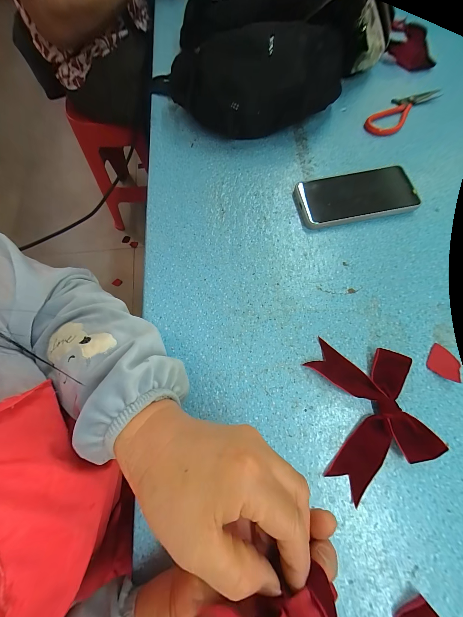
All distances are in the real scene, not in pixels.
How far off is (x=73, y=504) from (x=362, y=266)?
37.5 cm

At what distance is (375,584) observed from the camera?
20.8cm

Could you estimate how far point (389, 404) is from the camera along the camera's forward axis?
24.1 centimetres

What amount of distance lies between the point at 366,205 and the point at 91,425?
1.269ft

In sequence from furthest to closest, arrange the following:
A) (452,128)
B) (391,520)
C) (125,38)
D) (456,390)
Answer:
(125,38) → (452,128) → (456,390) → (391,520)

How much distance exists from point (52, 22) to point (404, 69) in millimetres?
647

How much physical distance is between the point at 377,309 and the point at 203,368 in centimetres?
22.5

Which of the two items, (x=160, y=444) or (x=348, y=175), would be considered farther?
(x=348, y=175)

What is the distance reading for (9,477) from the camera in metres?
0.139

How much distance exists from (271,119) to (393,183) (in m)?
0.263

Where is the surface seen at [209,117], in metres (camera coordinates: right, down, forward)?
(-0.047, -0.404, 0.487)

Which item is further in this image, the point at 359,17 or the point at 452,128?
the point at 452,128

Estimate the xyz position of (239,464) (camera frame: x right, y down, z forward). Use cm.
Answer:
(0.5, 8.5, 12.6)

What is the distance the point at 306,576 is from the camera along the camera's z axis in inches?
4.96

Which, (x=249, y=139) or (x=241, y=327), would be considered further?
(x=249, y=139)

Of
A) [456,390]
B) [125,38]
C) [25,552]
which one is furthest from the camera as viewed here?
[125,38]

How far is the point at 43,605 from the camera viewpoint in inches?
5.60

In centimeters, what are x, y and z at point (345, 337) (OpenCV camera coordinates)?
(13.7, 3.5, 27.6)

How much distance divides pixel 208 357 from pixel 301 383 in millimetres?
110

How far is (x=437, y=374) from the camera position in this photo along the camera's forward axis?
261 mm

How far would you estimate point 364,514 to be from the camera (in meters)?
0.224

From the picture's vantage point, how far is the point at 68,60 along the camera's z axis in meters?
0.526

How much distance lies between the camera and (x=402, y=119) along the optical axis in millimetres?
372
